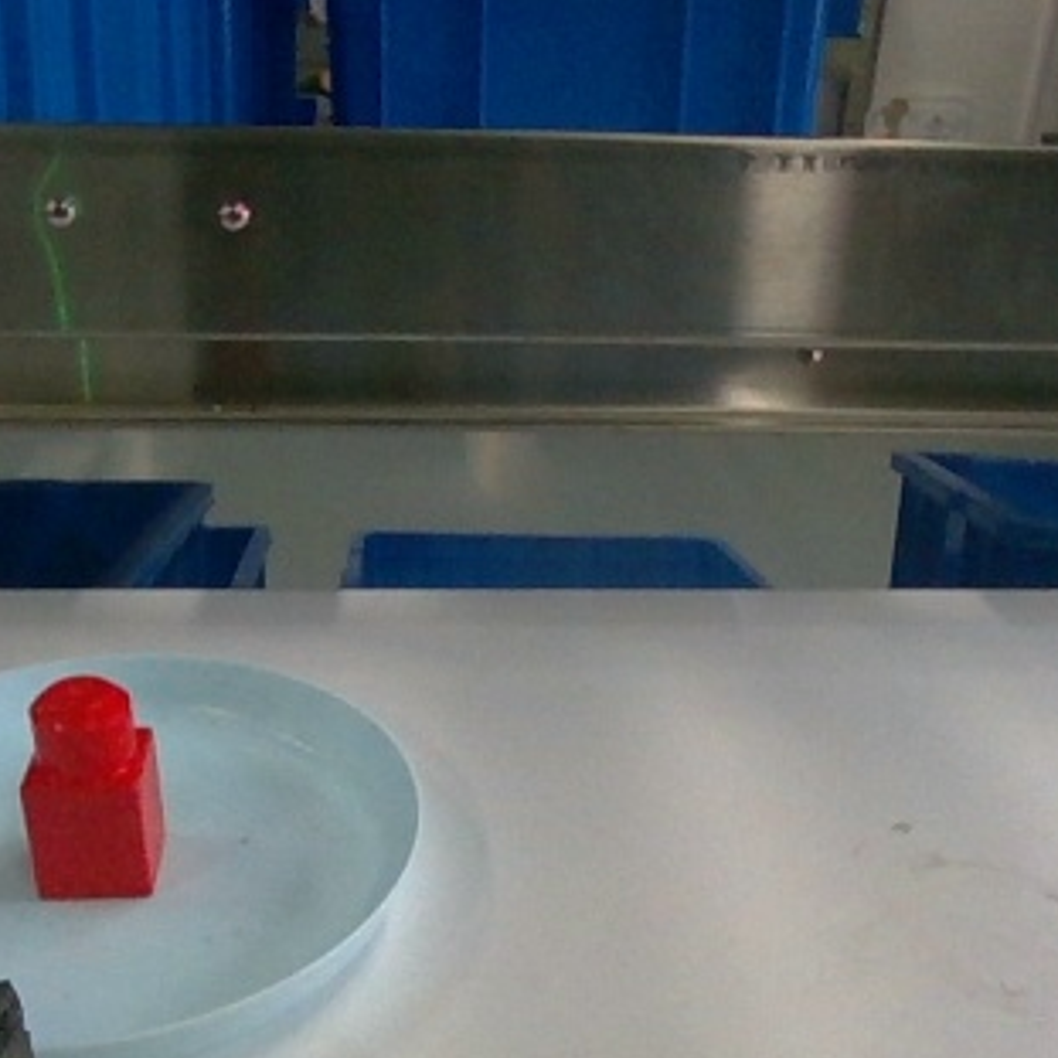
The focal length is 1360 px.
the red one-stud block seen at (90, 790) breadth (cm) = 3
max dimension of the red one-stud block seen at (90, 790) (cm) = 6
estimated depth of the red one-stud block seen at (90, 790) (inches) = 14
